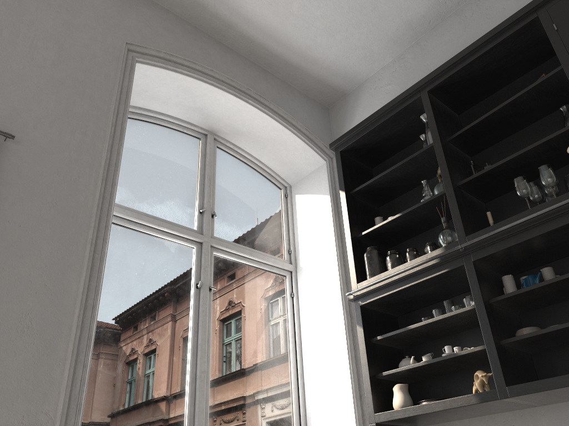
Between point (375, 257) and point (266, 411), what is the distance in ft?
4.33

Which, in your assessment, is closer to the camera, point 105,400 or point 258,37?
point 105,400

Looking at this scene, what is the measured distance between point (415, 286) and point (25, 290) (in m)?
2.06

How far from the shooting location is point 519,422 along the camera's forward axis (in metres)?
2.59

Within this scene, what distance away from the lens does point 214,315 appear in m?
3.46

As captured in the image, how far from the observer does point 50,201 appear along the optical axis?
97.0 inches

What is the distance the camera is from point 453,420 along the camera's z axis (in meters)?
2.84

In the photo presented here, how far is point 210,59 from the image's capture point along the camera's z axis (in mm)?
3825

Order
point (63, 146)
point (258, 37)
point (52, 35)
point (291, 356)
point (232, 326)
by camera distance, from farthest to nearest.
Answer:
point (258, 37)
point (291, 356)
point (232, 326)
point (52, 35)
point (63, 146)

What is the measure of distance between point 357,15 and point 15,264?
3.02m

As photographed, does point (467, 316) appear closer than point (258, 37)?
Yes

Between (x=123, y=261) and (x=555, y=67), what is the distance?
296 centimetres

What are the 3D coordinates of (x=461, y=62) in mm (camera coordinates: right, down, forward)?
(1120, -982, 3119)

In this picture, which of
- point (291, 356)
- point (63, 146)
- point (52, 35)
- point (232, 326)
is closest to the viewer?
point (63, 146)

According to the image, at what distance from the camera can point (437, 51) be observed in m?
3.88

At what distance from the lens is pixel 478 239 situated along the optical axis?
8.44 ft

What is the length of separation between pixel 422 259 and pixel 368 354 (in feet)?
2.18

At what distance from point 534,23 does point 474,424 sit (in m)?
2.32

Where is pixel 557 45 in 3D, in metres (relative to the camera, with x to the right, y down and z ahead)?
(1.46, -0.93, 2.65)

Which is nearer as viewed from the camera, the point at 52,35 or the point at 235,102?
the point at 52,35

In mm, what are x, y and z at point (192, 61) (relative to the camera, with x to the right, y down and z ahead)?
(-672, -1141, 3598)

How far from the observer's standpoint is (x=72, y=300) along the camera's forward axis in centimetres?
233

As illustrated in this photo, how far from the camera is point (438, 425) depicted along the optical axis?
9.61 ft
